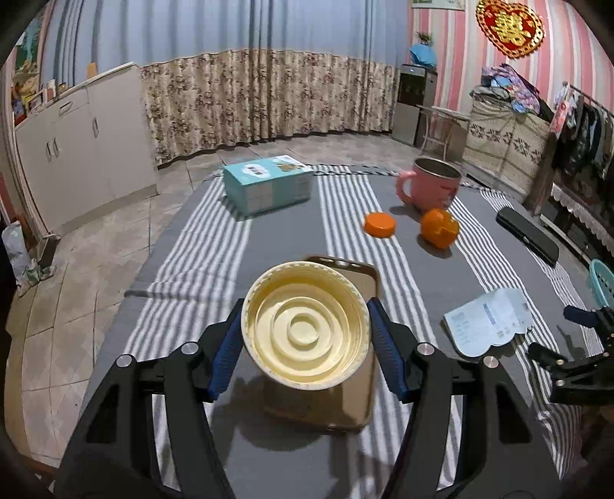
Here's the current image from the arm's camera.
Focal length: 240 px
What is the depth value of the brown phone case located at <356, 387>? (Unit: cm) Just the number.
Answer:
13.5
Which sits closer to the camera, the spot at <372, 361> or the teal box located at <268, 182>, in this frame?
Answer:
spot at <372, 361>
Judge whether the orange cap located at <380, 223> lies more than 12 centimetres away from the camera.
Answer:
yes
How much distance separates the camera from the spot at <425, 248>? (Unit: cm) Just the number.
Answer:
25.8
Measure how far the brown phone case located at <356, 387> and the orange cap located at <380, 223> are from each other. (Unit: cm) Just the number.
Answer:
19.1
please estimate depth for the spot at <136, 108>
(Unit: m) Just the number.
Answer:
0.989
